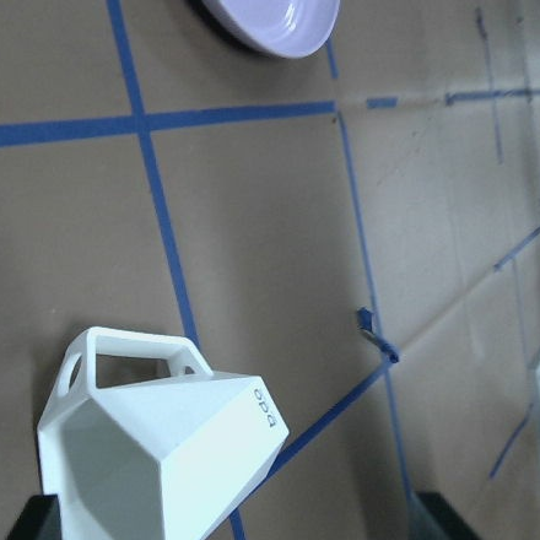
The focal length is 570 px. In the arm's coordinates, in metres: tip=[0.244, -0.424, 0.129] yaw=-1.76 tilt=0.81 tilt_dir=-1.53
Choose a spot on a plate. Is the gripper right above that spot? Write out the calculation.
Plate: at (279, 27)
Where the gripper would land: (12, 441)
Offset right in the image ≈ 0.207 m
Offset up in the image ≈ 0.269 m
Image right, in the arm's axes = (cos(yaw), sin(yaw)) = (cos(-1.76), sin(-1.76)) = (-0.188, -0.982)
Image up, in the arm's axes = (-sin(yaw), cos(yaw)) = (0.982, -0.188)
Move = offset right × image right + offset up × image up = 0.207 × (-0.188, -0.982) + 0.269 × (0.982, -0.188) = (0.225, -0.254) m
Goal = tip + move = (0.244, -0.424) + (0.225, -0.254) = (0.469, -0.678) m
Length of the move = √(0.225² + (-0.254)²) = 0.339 m
Lined up (within 0.02 m)? 0.339 ≥ 0.02, so no
